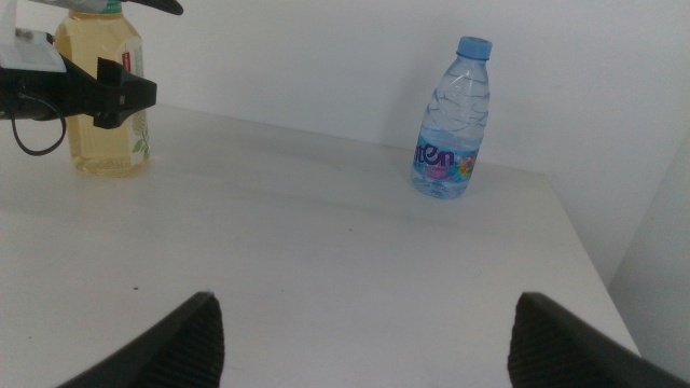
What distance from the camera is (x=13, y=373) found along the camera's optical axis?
0.916 feet

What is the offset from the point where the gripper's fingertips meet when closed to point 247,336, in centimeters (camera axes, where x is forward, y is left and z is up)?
(20.9, 7.2, -6.4)

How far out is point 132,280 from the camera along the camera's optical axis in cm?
35.9

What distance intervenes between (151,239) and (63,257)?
64mm

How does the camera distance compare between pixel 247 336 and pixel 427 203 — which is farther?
pixel 427 203

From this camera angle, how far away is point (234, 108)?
0.655 m

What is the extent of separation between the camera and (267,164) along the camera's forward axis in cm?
55.9

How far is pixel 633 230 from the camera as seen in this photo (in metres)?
0.664

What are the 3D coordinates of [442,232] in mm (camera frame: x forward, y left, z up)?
(481, -97, -38)

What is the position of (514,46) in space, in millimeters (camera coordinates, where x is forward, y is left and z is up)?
(575, -200, 172)

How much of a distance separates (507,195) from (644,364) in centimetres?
51.5

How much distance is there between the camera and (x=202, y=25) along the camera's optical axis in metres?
0.605

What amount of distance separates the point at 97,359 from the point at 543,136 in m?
0.545

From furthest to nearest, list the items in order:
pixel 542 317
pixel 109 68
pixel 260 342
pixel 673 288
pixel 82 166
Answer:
pixel 673 288
pixel 82 166
pixel 109 68
pixel 260 342
pixel 542 317

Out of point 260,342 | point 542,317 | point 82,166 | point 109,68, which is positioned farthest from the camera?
point 82,166

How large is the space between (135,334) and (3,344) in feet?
0.245

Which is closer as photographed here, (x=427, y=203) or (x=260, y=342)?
(x=260, y=342)

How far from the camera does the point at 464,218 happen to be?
1.686 ft

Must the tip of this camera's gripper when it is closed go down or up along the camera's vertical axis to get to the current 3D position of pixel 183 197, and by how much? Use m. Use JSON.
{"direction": "up", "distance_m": 0.028}

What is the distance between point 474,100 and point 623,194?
295 mm

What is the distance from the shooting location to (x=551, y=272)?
44.5cm

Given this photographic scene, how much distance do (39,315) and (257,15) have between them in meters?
0.412

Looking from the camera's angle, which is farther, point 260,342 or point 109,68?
point 109,68

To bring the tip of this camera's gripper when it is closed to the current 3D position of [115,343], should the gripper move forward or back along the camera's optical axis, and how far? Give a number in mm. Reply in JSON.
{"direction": "forward", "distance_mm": 190}

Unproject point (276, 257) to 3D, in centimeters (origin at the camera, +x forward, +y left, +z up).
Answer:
(40.8, 5.7, -5.3)

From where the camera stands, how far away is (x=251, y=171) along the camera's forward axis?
535 millimetres

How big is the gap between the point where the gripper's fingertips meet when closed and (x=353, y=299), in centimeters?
26.2
